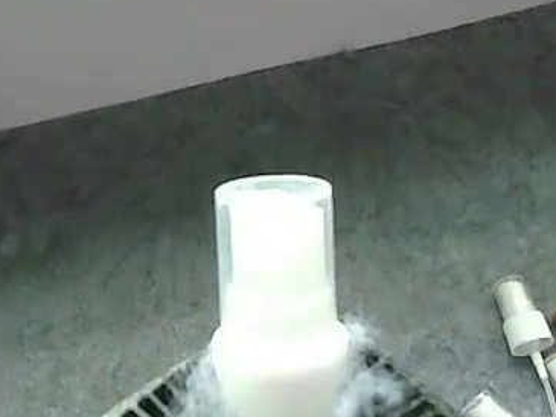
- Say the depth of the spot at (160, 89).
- Around 47.3 cm.
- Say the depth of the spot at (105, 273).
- Around 41.4 cm.
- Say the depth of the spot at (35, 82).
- Around 43.4 cm.
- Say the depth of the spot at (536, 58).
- Around 50.5 cm.
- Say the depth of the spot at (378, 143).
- Around 46.6 cm.
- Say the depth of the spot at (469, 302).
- Around 40.5 cm.
